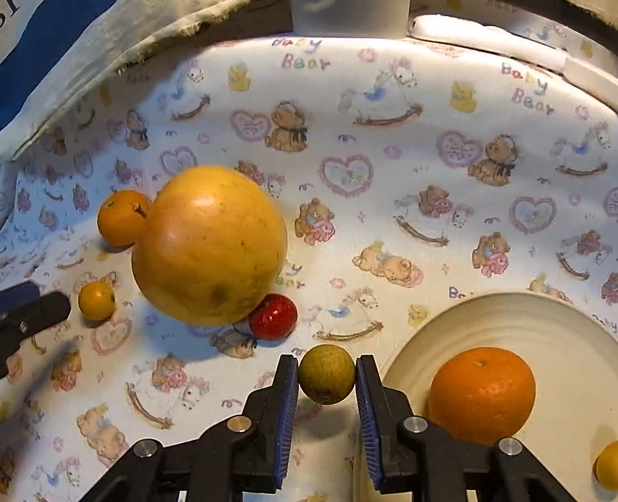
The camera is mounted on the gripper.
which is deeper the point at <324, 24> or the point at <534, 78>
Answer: the point at <324, 24>
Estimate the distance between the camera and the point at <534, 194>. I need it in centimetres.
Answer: ~16.7 cm
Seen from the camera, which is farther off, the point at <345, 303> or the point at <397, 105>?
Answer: the point at <345, 303>
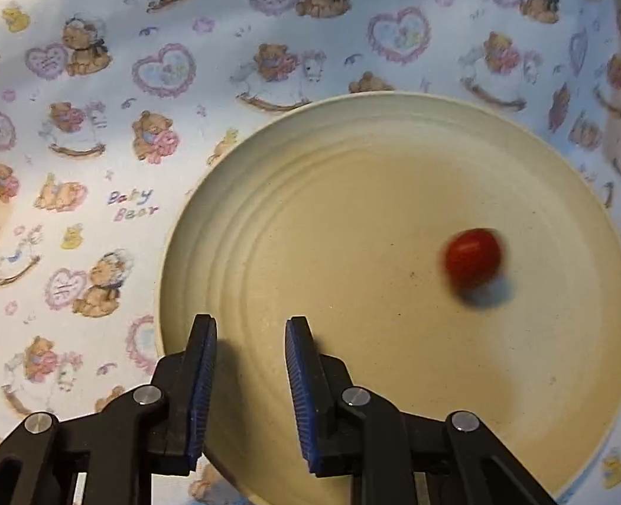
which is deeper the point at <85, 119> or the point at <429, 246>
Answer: the point at <85, 119>
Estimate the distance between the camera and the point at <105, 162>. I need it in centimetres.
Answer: ~20.1 cm
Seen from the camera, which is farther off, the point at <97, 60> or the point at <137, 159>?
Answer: the point at <137, 159>
